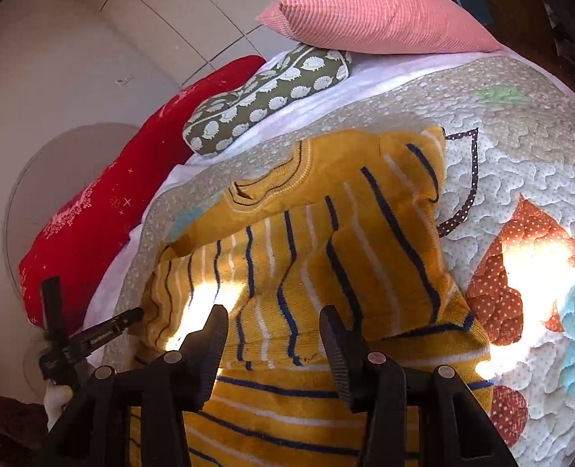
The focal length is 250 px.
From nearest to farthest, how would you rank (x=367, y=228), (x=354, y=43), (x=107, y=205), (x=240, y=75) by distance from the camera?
(x=367, y=228) < (x=354, y=43) < (x=107, y=205) < (x=240, y=75)

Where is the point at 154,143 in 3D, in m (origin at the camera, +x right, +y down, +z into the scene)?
(-0.382, -0.267, 0.601)

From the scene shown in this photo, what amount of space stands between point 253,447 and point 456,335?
0.507ft

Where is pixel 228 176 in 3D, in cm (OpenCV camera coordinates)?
(-9.9, -9.6, 39.7)

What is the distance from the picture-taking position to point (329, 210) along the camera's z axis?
0.198 m

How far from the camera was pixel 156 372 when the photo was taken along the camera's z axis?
0.063 meters

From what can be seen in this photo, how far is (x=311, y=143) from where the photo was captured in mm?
257

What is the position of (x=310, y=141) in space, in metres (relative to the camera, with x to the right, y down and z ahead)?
(0.026, -0.103, 0.259)

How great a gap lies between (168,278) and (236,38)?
1985mm

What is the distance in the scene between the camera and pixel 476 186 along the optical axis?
0.155m

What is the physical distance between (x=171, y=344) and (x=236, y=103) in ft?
1.498

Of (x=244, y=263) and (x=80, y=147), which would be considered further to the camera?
(x=80, y=147)

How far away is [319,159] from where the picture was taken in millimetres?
246

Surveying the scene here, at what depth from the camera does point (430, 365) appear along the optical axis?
11.0 centimetres

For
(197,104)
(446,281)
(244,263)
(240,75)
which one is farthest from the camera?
(240,75)

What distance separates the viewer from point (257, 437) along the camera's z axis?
0.128 meters

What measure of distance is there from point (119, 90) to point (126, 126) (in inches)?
14.23

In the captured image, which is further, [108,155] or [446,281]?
[108,155]

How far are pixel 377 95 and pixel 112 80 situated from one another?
2048mm

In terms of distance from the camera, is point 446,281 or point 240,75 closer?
point 446,281

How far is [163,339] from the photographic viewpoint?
0.228 m

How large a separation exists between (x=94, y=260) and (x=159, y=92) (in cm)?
184.0

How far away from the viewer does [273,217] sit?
22.8 cm
